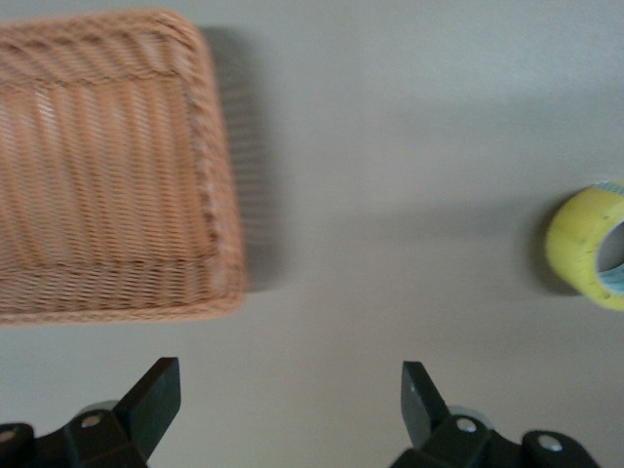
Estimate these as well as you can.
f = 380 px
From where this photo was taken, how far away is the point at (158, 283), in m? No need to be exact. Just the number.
0.36
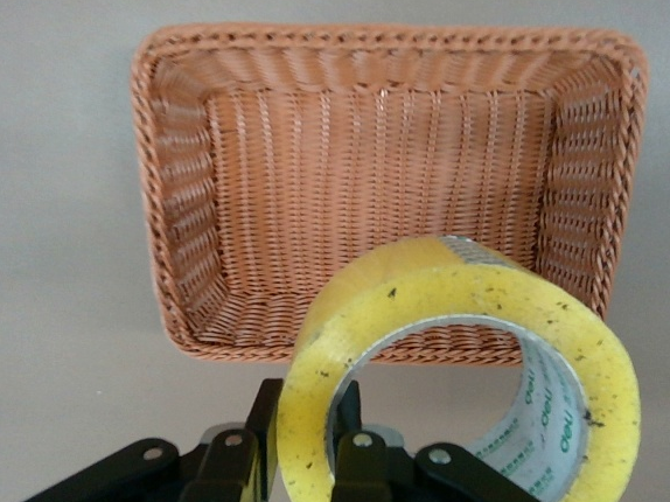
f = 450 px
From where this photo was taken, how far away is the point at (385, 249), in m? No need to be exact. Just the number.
0.17
